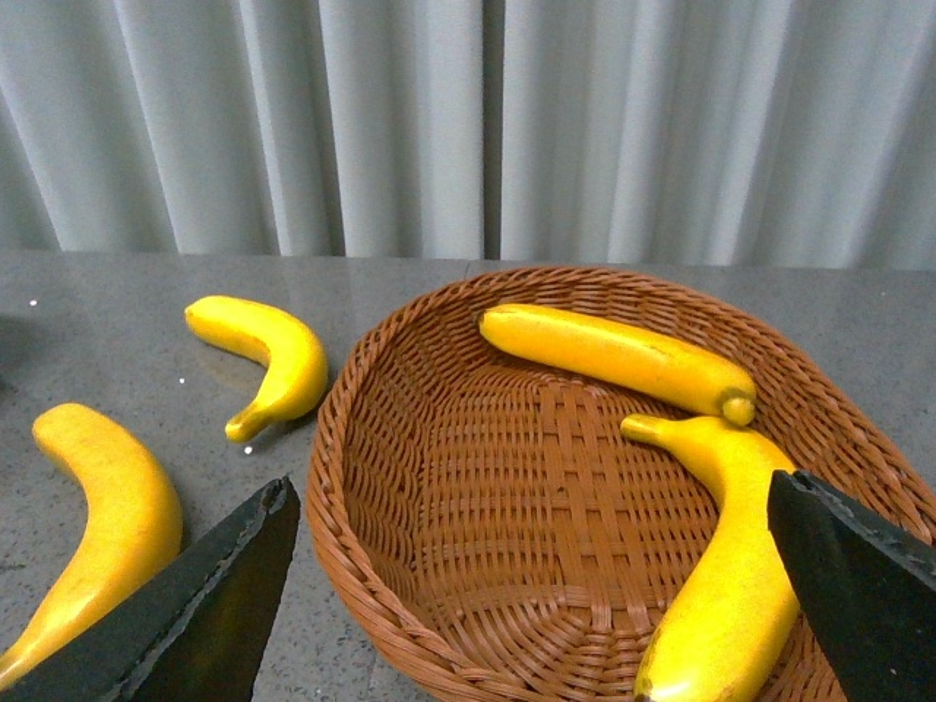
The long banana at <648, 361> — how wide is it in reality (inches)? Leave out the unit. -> 1.4
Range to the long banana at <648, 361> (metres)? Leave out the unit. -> 0.351
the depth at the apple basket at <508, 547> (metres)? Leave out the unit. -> 0.274
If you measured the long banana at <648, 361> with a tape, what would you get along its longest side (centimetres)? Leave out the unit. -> 17.3
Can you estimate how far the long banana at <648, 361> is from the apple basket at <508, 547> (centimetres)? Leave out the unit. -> 14.7
